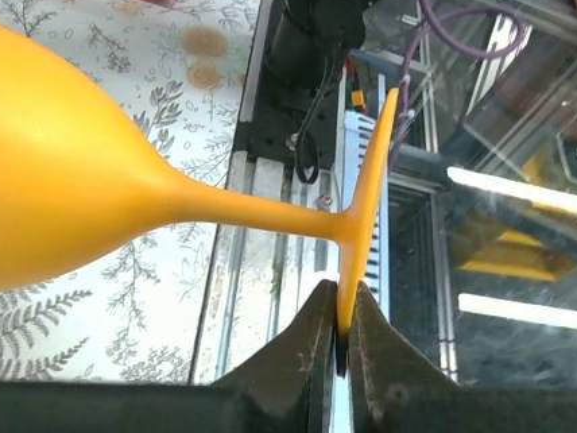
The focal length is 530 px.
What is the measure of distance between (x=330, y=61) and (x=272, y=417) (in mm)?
396

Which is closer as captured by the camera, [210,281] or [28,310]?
[28,310]

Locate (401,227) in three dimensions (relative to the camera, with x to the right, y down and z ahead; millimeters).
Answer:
(92, 9, 420)

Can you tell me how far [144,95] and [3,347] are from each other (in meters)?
0.21

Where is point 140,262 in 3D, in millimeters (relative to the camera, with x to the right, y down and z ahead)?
(-94, 30, 351)

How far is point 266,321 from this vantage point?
35.2 cm

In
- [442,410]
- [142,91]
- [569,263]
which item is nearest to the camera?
[442,410]

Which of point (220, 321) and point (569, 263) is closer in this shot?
point (220, 321)

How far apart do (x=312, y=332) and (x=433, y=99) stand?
1.494 feet

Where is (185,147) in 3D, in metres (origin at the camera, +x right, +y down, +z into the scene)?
(-0.076, -0.051, 0.405)

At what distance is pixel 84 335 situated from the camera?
31.9 cm

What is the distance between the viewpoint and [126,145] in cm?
13.6

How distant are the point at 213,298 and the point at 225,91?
0.604 feet

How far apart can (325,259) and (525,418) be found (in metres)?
0.36

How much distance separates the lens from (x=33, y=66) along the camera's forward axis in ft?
0.41

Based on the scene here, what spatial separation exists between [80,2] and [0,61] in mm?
377

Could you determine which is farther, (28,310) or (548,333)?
(548,333)

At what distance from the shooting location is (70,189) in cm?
12.7

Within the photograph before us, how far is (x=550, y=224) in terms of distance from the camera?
46.7cm

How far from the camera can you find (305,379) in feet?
0.26

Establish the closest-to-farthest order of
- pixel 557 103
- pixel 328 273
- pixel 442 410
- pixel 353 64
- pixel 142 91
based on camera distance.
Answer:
pixel 442 410 → pixel 328 273 → pixel 142 91 → pixel 353 64 → pixel 557 103

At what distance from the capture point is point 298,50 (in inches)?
16.32

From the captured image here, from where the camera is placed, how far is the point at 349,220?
130 mm
